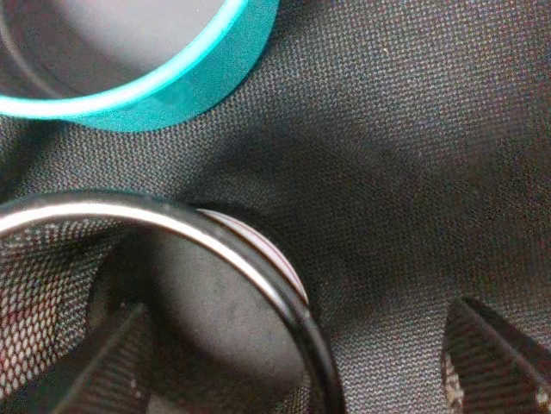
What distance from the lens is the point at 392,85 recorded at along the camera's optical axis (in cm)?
17.6

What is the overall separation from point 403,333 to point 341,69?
9.1 cm

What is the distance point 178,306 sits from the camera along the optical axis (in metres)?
0.177

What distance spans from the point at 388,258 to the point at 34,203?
118 millimetres

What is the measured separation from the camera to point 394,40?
17.6 centimetres

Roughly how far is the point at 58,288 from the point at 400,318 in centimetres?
10.8

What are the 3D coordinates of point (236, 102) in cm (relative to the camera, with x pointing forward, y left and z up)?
(17.8, 1.3, 3.5)

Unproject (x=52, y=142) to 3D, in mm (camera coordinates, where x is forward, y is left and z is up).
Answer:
(183, 77, 21)

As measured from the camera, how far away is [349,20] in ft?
0.580

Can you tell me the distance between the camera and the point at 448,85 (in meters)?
0.175

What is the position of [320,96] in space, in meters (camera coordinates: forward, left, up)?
(0.177, -0.016, 0.037)

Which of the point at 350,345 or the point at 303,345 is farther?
the point at 350,345

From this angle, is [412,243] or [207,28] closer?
[207,28]

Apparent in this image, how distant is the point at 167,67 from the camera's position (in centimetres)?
11.8

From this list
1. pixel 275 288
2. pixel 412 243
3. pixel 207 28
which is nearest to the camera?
pixel 275 288

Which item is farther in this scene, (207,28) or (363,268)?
(363,268)

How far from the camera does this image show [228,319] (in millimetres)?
177

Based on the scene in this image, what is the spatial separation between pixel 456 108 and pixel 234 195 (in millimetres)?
80

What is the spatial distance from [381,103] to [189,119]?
0.214 ft

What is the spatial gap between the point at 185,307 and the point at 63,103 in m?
0.083

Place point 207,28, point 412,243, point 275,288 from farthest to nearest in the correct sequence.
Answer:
point 412,243, point 207,28, point 275,288

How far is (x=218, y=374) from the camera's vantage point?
0.177 meters

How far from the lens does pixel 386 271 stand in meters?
0.177
